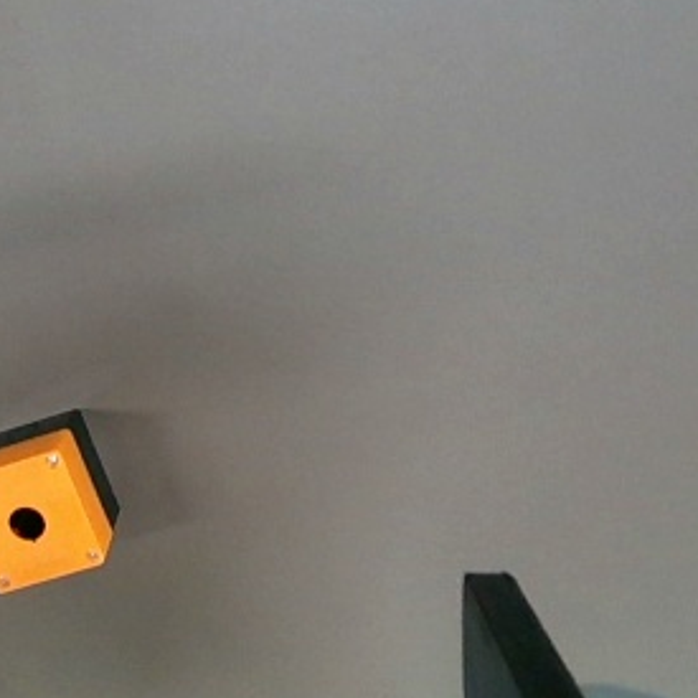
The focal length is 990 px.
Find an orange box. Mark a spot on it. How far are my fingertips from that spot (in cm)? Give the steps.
Where the fingertips would meet: at (175, 595), depth ≈ 16.4 cm
Orange box: at (34, 493), depth ≈ 57.0 cm
Ahead = object depth - fingertip depth = 57.0 - 16.4 = 40.6 cm
Right of the fingertips ≈ -10.9 cm
Down from the fingertips ≈ 8.9 cm
Total distance = √(ahead² + right² + down²) = √(40.6² + (-10.9)² + 8.9²) = 43.0 cm
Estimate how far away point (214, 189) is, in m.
0.589
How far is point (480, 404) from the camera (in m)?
0.613
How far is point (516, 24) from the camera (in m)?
0.560
